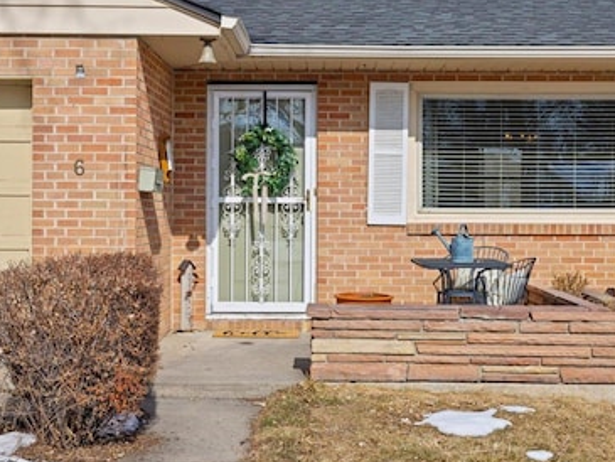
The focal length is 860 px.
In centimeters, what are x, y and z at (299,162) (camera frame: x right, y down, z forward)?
(-8, -67, 851)

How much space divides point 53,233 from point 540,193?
468cm

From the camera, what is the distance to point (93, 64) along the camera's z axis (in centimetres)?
686

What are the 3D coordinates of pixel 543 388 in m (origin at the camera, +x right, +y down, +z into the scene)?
(1.59, 1.06, 5.77)

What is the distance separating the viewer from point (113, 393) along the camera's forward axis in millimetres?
4566

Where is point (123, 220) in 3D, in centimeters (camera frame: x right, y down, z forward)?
(-145, -8, 681)

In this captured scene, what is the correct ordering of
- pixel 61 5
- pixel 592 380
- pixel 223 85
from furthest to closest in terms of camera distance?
1. pixel 223 85
2. pixel 61 5
3. pixel 592 380

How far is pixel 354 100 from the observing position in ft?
27.6

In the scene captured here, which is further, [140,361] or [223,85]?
[223,85]

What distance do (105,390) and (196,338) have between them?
136 inches

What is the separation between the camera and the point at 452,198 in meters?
8.61

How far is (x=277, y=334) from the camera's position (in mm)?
8248

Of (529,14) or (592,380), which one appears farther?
(529,14)

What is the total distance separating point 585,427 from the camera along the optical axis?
508 centimetres

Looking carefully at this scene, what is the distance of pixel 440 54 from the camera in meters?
7.69

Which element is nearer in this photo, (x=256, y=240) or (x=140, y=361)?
(x=140, y=361)

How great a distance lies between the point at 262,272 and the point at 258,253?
0.19 metres

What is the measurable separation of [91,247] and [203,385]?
159 centimetres

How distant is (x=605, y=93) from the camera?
8.49 meters

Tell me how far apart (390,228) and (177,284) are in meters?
2.14

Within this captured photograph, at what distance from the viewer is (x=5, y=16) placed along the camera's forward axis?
6.80 meters

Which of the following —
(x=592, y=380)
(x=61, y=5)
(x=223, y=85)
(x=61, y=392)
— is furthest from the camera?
(x=223, y=85)

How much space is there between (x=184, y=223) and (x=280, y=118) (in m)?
1.40
